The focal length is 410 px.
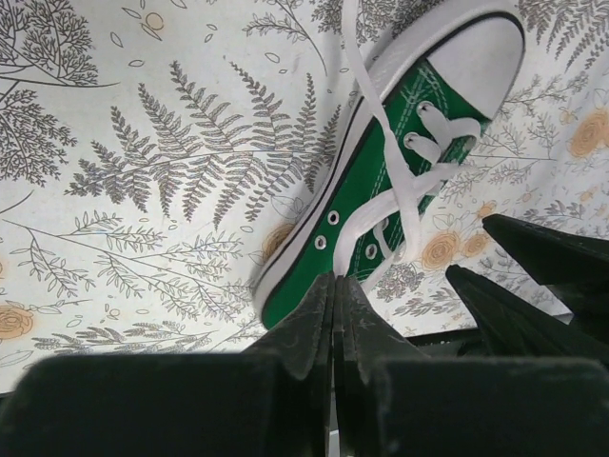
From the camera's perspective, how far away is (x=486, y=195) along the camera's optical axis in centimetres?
34.1

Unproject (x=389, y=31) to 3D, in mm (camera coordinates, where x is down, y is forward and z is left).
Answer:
(-115, 236, -50)

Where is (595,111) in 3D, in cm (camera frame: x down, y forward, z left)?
(-10.2, 33.2, -25.4)

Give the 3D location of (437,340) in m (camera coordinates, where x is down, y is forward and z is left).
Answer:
(0.124, 0.440, -0.148)

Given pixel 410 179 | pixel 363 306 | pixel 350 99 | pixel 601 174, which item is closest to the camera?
pixel 363 306

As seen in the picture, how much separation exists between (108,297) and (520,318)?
9.42 inches

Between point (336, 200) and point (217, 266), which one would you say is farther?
point (217, 266)

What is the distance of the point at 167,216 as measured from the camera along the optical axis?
25.4cm

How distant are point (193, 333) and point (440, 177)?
0.684 feet

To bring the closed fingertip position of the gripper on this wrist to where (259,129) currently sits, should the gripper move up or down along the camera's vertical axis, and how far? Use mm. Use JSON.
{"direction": "up", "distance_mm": 78}

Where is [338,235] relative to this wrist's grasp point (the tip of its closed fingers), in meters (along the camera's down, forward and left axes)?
(-0.016, 0.093, -0.007)

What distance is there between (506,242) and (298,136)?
0.136 metres

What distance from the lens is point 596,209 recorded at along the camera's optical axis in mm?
416

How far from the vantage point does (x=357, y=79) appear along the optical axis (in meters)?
0.235

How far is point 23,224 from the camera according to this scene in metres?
0.229

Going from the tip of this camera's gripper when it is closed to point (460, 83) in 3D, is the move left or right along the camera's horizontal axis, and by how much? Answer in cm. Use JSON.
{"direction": "right", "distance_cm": 7.8}

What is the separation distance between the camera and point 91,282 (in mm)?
260

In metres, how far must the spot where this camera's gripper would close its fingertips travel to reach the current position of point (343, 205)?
0.101

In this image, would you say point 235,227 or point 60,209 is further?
point 235,227

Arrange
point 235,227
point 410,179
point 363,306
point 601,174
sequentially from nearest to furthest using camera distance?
point 363,306 < point 410,179 < point 235,227 < point 601,174

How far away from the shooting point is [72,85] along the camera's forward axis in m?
0.202

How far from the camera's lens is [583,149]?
0.354m

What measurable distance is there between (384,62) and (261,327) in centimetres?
21.8

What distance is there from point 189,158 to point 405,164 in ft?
0.400

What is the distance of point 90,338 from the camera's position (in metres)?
0.282

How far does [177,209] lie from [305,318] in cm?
17.6

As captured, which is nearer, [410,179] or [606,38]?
[410,179]
